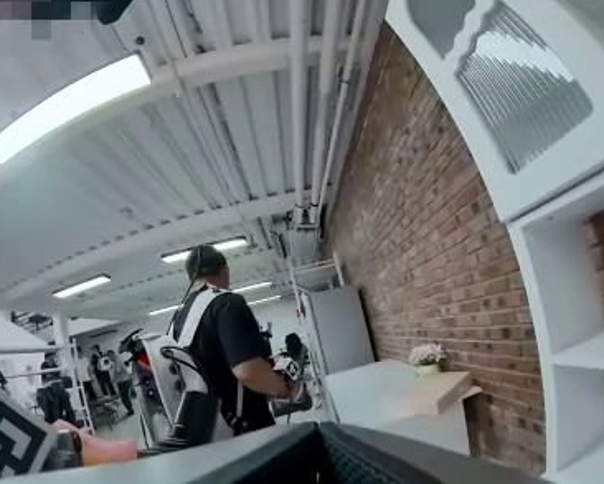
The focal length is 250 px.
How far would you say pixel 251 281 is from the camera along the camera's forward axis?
14.036 feet

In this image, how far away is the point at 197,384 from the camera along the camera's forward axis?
0.594 m

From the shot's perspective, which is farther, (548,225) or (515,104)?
(548,225)

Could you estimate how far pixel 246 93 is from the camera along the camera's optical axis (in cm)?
179.9

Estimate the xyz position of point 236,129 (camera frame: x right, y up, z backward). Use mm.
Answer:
(-552, 964, -2105)

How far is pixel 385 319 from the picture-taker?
6.193 ft

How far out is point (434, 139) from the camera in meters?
0.950

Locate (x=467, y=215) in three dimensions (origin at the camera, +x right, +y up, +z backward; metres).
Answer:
(0.613, 0.125, -0.832)

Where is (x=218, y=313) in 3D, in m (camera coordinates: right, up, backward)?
(-0.266, -0.215, -0.743)

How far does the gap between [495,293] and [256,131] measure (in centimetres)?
214.3

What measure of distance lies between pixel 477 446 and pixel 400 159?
151.1 centimetres

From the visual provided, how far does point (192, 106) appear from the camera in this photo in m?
1.756

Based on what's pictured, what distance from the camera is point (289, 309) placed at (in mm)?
4418

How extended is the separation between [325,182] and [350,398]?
185.7 centimetres

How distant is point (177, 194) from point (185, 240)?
0.870 meters

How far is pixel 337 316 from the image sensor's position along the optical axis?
223.3 cm

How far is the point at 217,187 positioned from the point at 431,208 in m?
2.338

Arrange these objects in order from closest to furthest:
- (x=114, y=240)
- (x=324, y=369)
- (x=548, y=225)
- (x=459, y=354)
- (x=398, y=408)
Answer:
(x=548, y=225), (x=398, y=408), (x=459, y=354), (x=324, y=369), (x=114, y=240)

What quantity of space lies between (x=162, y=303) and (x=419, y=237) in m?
4.831

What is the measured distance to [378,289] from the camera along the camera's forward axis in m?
1.930

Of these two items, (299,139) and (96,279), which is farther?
(96,279)

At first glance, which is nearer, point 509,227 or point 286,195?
point 509,227

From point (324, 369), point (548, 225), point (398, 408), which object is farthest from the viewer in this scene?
point (324, 369)
